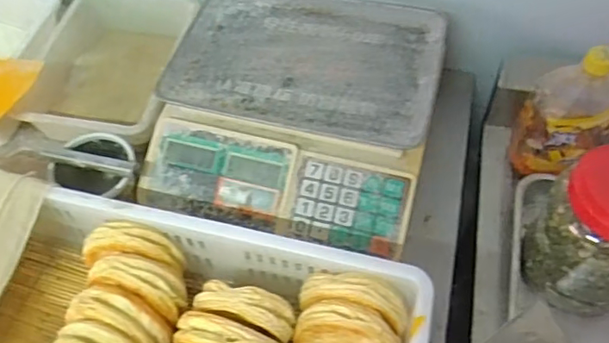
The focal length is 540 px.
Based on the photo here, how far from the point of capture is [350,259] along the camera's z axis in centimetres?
55.8

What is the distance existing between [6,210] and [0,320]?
13.7 cm

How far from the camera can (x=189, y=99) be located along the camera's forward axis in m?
0.693

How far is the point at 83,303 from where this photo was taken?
541 millimetres

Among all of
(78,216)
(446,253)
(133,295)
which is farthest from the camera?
(446,253)

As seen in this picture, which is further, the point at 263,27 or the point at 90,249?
the point at 263,27

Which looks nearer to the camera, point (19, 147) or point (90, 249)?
point (90, 249)

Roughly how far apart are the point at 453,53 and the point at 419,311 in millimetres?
504

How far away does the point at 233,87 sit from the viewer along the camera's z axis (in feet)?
2.311

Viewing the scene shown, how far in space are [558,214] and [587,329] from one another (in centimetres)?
17.9

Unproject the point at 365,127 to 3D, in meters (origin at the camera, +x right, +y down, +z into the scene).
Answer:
(0.073, -0.053, 0.655)

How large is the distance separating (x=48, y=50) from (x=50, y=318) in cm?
44.2

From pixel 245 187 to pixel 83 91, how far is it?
34.8 centimetres

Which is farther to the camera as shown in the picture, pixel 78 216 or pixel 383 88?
pixel 383 88

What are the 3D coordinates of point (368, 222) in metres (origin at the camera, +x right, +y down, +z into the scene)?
(0.075, 0.060, 0.641)

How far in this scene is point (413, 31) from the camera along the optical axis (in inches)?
29.56

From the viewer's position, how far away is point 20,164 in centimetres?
82.6

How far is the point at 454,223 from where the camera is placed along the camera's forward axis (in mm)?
707

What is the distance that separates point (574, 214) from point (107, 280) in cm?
49.1

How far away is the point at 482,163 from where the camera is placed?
0.796m

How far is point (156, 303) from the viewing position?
1.800 feet

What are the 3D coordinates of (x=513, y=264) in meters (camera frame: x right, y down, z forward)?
(0.251, 0.111, 0.660)

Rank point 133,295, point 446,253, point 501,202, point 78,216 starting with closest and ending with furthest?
1. point 133,295
2. point 78,216
3. point 446,253
4. point 501,202
